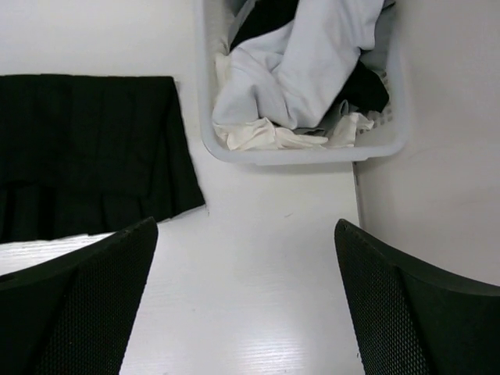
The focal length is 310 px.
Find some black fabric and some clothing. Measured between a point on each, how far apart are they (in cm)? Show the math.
Black fabric: at (96, 159), depth ≈ 42.1 cm
Clothing: at (273, 89), depth ≈ 34.5 cm
Gap across the image ≈ 25.2 cm
Depth gap = 42.1 - 34.5 = 7.6 cm
Total distance = √(gap across the image² + depth gap²) = √(25.2² + 7.6²) = 26.3 cm
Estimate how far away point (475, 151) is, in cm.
29.3
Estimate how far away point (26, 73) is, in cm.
43.4
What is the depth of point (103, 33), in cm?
45.9
